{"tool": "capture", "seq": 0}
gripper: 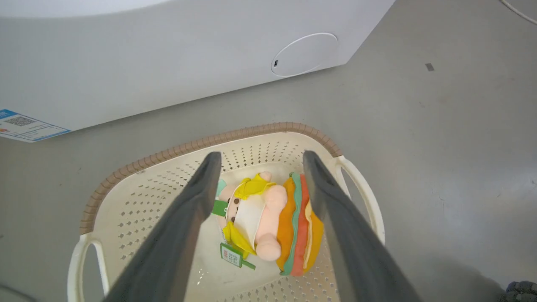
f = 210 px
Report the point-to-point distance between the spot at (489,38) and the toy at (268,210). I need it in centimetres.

71.3 cm

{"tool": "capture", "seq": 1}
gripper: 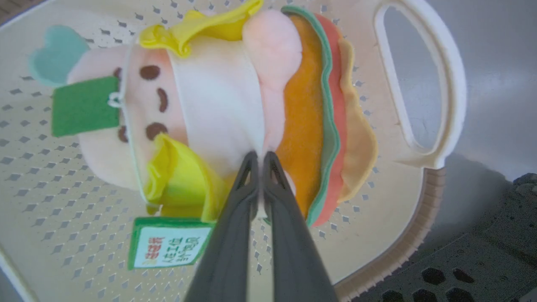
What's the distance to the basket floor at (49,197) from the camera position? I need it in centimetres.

16.5 cm

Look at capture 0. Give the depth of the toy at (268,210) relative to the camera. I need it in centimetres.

29.3 cm

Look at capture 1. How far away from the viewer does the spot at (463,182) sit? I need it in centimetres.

34.1 cm

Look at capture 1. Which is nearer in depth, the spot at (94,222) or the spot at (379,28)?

the spot at (379,28)

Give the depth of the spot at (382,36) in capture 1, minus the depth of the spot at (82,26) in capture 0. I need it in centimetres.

-4.4 cm

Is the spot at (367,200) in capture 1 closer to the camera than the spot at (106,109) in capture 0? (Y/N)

Y

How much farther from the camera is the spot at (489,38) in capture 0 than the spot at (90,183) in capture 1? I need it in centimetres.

29.1 cm

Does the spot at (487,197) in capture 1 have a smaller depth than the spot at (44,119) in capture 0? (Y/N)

N

